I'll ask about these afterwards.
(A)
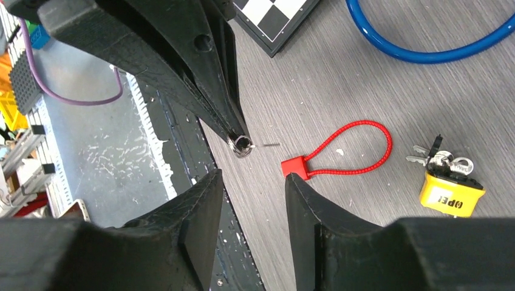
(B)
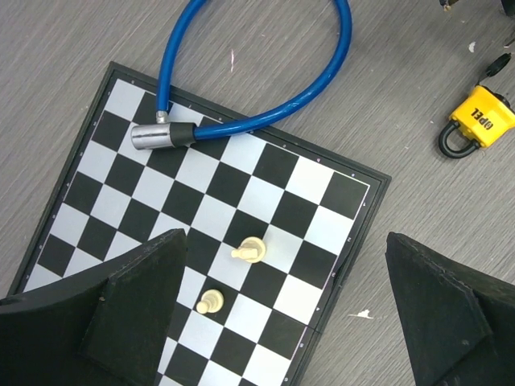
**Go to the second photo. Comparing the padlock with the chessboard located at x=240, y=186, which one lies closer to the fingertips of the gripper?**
the chessboard

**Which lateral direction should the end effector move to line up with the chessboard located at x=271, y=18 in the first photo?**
right

